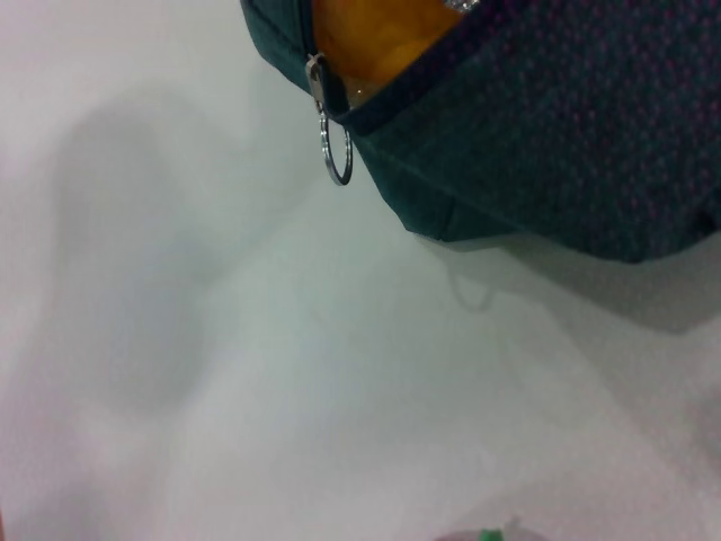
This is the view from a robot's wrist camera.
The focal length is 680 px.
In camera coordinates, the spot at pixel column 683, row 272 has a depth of 23.6 centimeters.
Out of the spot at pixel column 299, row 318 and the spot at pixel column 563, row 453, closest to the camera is the spot at pixel column 563, row 453.
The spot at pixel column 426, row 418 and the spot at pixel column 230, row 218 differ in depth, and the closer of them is the spot at pixel column 426, row 418.
